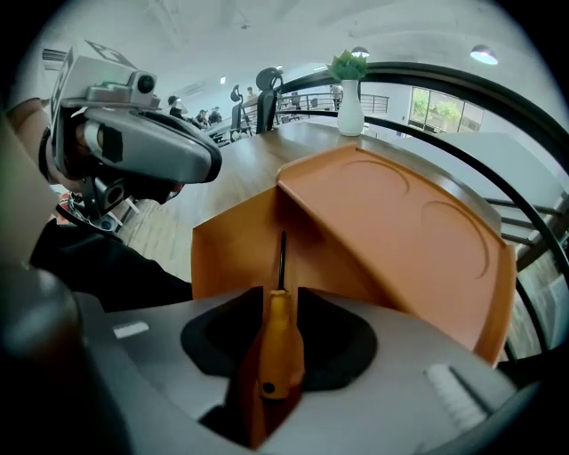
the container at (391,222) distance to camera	9 centimetres.
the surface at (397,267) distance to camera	7 centimetres.
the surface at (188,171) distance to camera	7 centimetres.
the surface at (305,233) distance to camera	17 centimetres.
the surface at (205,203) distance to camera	32 centimetres.
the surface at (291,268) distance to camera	15 centimetres.
